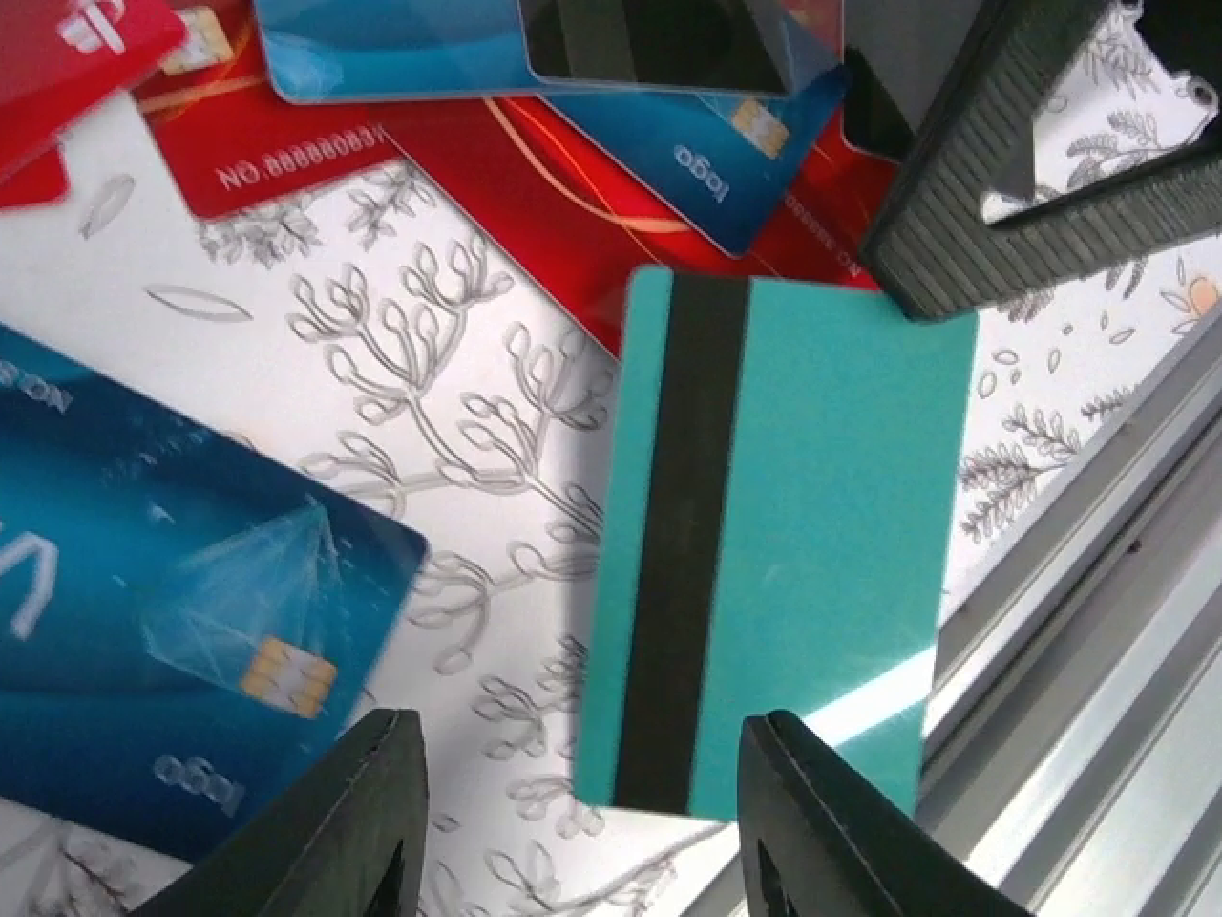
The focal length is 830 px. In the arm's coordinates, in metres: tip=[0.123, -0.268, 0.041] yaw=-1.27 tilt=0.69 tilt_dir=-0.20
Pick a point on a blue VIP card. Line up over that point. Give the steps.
Blue VIP card: at (81, 602)
Spot straight below the gripper: (501, 711)
Offset right in the image: about -0.059 m
Offset up in the image: about 0.017 m
Image right, in the arm's axes = (cos(yaw), sin(yaw)) = (cos(-1.27), sin(-1.27)) = (0.296, -0.955)
Image up, in the arm's axes = (-sin(yaw), cos(yaw)) = (0.955, 0.296)
Move = offset right * image right + offset up * image up = -0.059 * (0.296, -0.955) + 0.017 * (0.955, 0.296) = (-0.001, 0.061) m
Goal = tip + move = (0.123, -0.268) + (-0.001, 0.061) = (0.122, -0.207) m
Length of the move = sqrt((-0.001)^2 + 0.061^2) = 0.061 m
Lined up before moving (within 0.02 m)? 0.061 >= 0.02, so no
